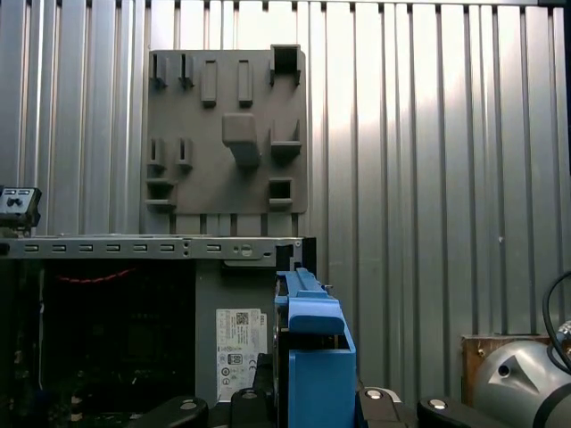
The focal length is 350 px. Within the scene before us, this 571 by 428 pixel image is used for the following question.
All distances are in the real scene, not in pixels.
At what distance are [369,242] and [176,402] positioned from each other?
0.39 meters

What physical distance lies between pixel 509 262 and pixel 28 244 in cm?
54.1

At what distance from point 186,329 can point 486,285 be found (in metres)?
0.39

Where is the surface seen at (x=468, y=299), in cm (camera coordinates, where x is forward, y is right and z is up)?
(46.3, 24.2, -10.7)

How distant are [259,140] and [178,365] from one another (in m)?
0.30

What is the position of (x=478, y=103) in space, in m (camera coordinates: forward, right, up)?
(0.477, 0.263, 0.157)

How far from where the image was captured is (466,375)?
45.3 centimetres

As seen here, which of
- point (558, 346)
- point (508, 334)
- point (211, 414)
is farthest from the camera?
point (508, 334)

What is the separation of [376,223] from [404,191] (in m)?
0.06

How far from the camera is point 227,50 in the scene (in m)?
0.46

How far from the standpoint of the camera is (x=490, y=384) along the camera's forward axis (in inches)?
16.62

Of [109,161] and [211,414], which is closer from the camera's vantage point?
[211,414]

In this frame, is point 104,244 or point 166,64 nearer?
point 104,244

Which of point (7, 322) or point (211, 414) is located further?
point (7, 322)

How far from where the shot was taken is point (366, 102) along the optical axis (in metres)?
0.47

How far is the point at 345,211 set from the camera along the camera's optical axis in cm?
46.5

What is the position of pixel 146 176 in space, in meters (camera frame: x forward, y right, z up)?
(0.443, -0.175, 0.054)

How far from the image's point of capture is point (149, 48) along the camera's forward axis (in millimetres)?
469

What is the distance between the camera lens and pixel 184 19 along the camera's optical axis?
47.2cm

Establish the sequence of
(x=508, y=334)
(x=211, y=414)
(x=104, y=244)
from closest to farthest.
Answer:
(x=211, y=414) < (x=104, y=244) < (x=508, y=334)

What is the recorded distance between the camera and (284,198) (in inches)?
16.97

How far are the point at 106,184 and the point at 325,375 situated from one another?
1.434 feet

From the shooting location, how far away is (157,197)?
0.43 meters
